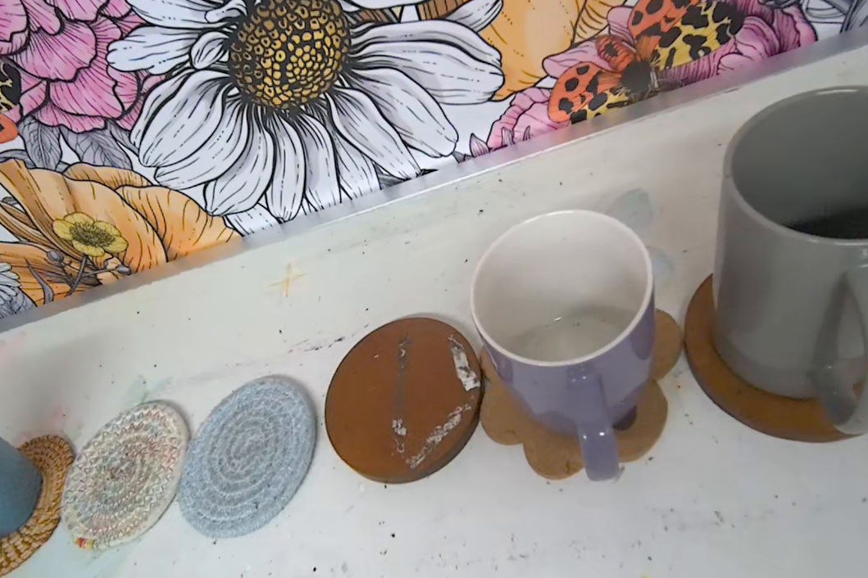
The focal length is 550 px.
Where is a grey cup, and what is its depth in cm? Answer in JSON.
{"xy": [858, 165], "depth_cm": 24.1}
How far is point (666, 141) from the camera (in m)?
0.41
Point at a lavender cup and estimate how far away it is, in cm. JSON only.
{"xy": [563, 278], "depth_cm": 31.6}
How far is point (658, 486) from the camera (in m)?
0.29
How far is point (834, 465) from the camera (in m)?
0.27
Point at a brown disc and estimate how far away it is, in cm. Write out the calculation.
Pixel: (404, 395)
Edge pixels: (344, 461), (466, 339)
Span in the image = √((466 - 344)² + (461 - 339)²) = 173 px
True span ≈ 10.8 cm
Distance = focal length · true span / span in the image = 550 · 10.8 / 173 = 34.3 cm
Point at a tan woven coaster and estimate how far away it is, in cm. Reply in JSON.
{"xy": [0, 554], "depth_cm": 41.7}
